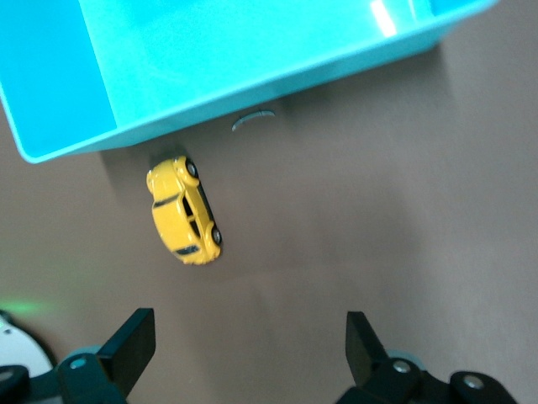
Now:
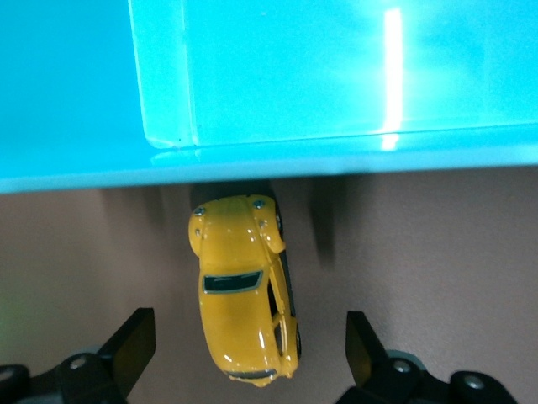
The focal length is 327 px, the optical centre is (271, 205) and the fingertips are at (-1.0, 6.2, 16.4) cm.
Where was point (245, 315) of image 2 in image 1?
[171, 215]
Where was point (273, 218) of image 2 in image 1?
[184, 166]
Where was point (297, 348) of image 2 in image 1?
[213, 237]
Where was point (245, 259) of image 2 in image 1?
[171, 189]
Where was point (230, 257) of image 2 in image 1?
[165, 190]
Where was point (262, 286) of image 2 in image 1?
[178, 200]
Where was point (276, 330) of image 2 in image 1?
[193, 223]
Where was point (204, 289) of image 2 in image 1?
[154, 207]
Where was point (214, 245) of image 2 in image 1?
[157, 185]
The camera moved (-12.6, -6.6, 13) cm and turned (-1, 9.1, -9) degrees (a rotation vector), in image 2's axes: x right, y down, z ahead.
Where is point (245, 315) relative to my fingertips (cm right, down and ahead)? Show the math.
Match in image 1: (171, 215)
Lens distortion: small
Without the rotation = (171, 215) rotated by (1, -9.1, 9) degrees = (111, 189)
Shift in x = 111 - 245 = -134 px
Pixels from centre = 111 - 271 = -160 px
Depth = (focal length · move right - pixels from centre · move ahead) / shift = (327 · (-12.6) - (-160) · 13) / (-134) = (-4120.2 - (-2080)) / (-134) = -2040.2 / (-134) = 15.2 cm
Right of the camera = (x - centre x) · depth / focal length = (245 - 271) · 15.2 / 327 = -1.2 cm
Down from the camera = (y - centre y) · depth / focal length = (315 - 205) · 15.2 / 327 = 5.1 cm
From the fingertips = (right, down, depth) - fingertips = (-1.2, 5.1, 15.2) - (-1.0, 6.2, 16.4) = (-0.2, -1.1, -1.2) cm
Between the fingers? maybe
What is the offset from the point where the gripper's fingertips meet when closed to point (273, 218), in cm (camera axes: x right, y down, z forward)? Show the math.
Match in image 1: (184, 166)
Lens distortion: small
Without the rotation = (184, 166) rotated by (1, -9.1, 9) degrees = (134, 140)
Shift in x = 134 - 273 = -139 px
Pixels from centre = 134 - 271 = -137 px
Depth = (focal length · move right - pixels from centre · move ahead) / shift = (327 · (-12.6) - (-137) · 13) / (-139) = (-4120.2 - (-1781)) / (-139) = -2339.2 / (-139) = 16.8 cm
Right of the camera = (x - centre x) · depth / focal length = (273 - 271) · 16.8 / 327 = 0.1 cm
Down from the camera = (y - centre y) · depth / focal length = (218 - 205) · 16.8 / 327 = 0.7 cm
From the fingertips = (right, down, depth) - fingertips = (0.1, 0.7, 16.8) - (-1.0, 6.2, 16.4) = (1.1, -5.5, 0.4) cm
Between the fingers? no
